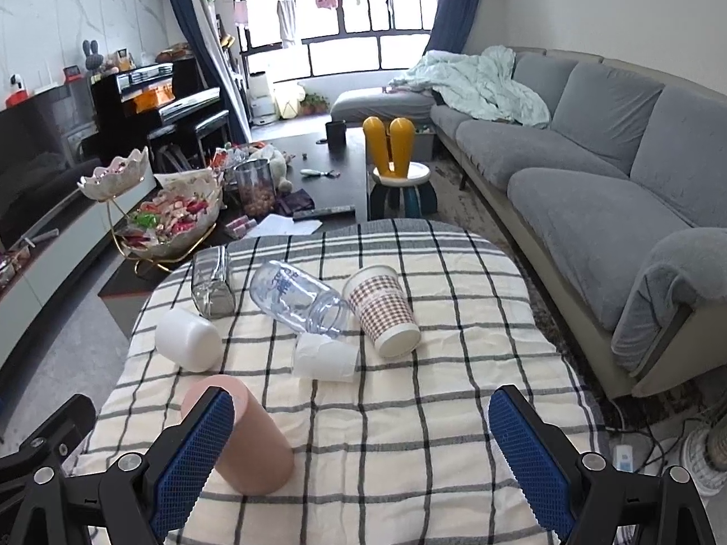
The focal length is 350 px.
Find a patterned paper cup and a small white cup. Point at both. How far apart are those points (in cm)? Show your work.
Patterned paper cup: pixel (376, 295), depth ~ 38.5 cm
Small white cup: pixel (186, 338), depth ~ 35.9 cm
Gap across the image ~ 22.3 cm
Depth gap = 38.5 - 35.9 = 2.6 cm
Total distance = sqrt(gap across the image**2 + depth gap**2) = sqrt(22.3**2 + 2.6**2) = 22.5 cm
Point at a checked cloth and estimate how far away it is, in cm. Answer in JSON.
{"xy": [401, 526], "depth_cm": 24.2}
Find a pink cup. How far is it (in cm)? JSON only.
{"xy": [254, 462], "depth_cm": 24.5}
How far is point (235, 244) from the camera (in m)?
0.617
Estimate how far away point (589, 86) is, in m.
1.239
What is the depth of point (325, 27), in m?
3.506
